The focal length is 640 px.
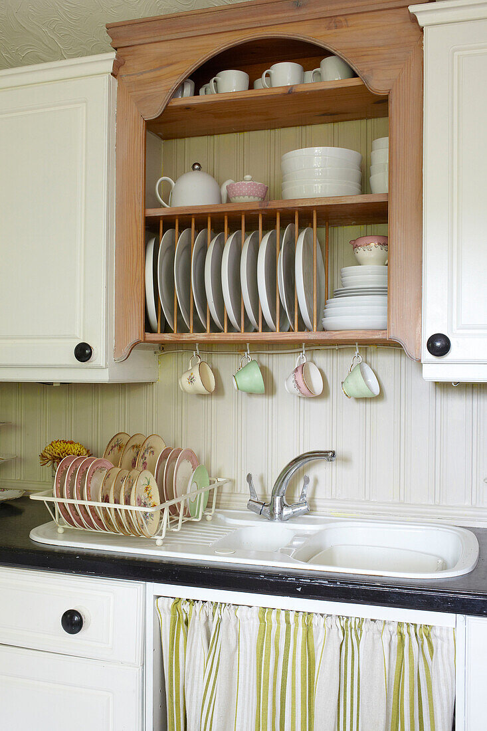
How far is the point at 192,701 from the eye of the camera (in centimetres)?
138

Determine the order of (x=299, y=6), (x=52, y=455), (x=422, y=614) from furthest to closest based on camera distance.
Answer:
(x=52, y=455), (x=299, y=6), (x=422, y=614)

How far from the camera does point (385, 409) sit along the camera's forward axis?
1.81 metres

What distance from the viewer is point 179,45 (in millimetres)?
1688

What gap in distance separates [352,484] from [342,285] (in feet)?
1.85

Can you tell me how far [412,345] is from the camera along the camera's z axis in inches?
59.0

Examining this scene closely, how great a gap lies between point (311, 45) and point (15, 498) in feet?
5.38

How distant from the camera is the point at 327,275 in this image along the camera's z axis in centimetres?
185

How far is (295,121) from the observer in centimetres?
185

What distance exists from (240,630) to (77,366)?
0.81m

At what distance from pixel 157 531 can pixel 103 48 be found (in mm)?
1508

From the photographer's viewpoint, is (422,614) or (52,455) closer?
(422,614)

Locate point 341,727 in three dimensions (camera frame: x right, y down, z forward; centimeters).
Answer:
(20, 73, 129)

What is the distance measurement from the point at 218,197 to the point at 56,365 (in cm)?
65

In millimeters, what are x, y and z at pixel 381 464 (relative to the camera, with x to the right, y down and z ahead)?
(386, 277, 1808)

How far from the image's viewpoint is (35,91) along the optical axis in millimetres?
1793

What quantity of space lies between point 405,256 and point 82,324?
85 cm

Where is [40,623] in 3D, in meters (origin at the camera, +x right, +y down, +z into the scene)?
(-0.47, 0.60, 1.49)

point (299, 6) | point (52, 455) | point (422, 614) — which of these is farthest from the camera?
point (52, 455)

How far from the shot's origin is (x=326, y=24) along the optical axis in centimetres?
158

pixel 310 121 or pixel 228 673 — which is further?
pixel 310 121

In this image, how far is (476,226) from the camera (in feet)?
4.71
